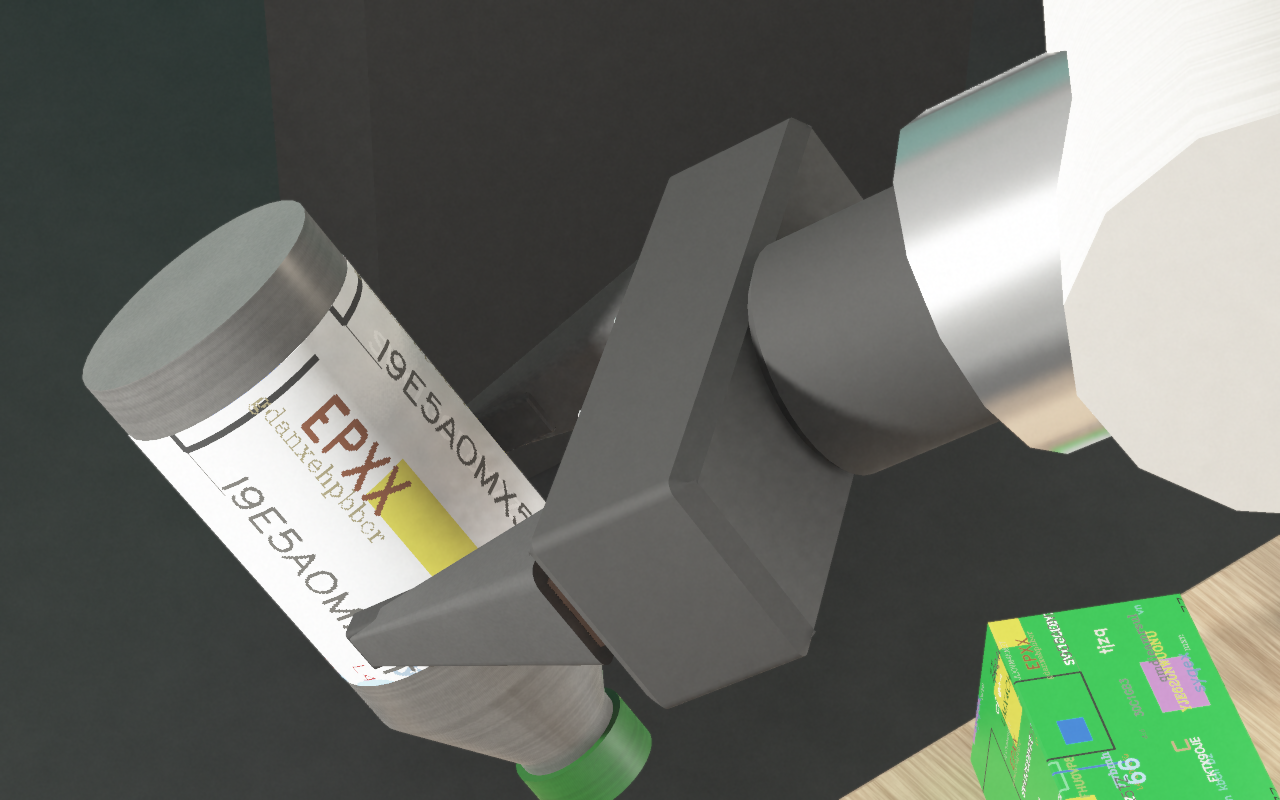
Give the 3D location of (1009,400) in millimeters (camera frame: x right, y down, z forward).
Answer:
(71, 0, 593)

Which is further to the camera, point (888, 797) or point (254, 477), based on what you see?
point (888, 797)

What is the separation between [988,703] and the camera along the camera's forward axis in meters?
1.051

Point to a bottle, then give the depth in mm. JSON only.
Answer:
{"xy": [345, 480], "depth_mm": 658}

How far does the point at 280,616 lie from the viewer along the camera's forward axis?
240.5 cm

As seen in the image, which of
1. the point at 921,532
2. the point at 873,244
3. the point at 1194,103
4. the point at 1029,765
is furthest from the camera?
the point at 921,532

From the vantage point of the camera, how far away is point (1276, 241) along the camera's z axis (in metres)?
0.537

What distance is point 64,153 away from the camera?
9.338 ft

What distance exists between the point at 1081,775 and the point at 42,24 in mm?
2194

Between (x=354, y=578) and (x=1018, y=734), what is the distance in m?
0.406

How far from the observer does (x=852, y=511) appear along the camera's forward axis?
2503 millimetres

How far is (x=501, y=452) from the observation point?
693 millimetres

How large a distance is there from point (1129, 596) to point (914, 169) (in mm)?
1879

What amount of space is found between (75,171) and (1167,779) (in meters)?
1.992

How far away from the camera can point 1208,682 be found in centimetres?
101.8

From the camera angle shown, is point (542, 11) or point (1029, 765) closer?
point (1029, 765)

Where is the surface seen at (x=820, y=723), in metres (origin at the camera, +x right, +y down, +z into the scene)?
(0.137, 0.245, 2.329)

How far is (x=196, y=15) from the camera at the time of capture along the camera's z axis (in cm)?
301.5
